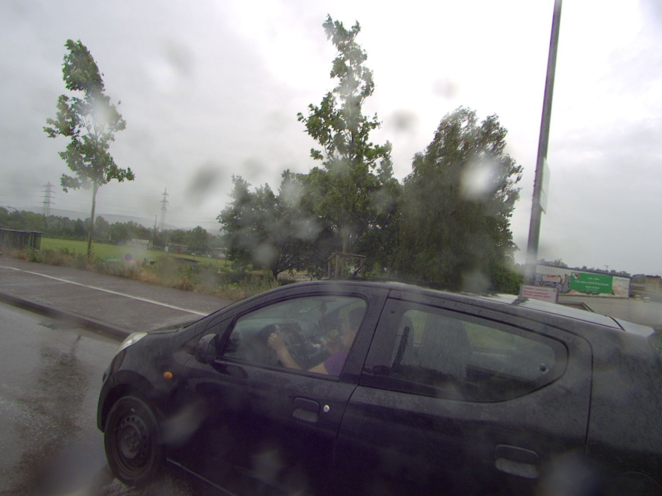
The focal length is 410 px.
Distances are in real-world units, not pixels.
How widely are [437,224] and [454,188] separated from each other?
6.59 meters

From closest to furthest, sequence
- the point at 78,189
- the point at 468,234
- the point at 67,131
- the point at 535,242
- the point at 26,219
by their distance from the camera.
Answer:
1. the point at 535,242
2. the point at 67,131
3. the point at 78,189
4. the point at 26,219
5. the point at 468,234

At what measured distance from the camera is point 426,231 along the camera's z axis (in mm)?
31600

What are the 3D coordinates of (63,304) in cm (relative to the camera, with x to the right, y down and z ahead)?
(-518, 105, 765)

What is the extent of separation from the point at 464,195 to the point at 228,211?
24397 millimetres

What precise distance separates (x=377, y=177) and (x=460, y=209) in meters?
27.9

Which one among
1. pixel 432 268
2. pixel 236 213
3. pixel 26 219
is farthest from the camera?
pixel 236 213

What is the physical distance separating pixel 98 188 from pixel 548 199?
51.5ft

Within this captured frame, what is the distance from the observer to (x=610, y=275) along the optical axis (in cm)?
4805

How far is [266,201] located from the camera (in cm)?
4188

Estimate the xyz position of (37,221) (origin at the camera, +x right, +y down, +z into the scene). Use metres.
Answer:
(-14.17, -1.25, 19.06)

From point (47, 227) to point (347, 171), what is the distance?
55.0ft

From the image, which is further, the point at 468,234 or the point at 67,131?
the point at 468,234

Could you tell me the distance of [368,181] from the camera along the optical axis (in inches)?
447

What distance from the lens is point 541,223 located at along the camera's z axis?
7.47 meters

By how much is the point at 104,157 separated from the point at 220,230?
1084 inches

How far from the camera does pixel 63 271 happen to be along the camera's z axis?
12673 mm

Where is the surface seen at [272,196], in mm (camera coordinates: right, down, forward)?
(-6490, -5380, 44692)

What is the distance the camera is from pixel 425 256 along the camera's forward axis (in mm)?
32400

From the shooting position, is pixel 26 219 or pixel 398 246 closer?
pixel 26 219

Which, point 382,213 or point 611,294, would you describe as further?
point 611,294

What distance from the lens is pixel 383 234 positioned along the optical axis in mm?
37955

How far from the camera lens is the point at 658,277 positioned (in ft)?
173
